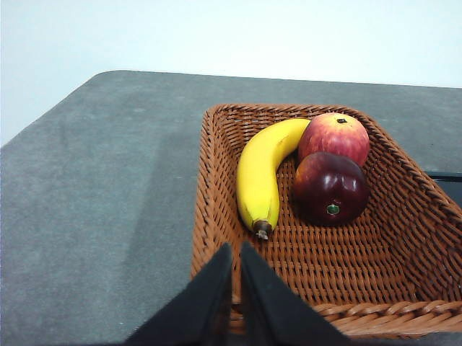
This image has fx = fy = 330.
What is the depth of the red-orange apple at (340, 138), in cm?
32.5
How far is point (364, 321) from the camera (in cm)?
17.5
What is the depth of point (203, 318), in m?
0.075
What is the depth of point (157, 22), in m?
0.644
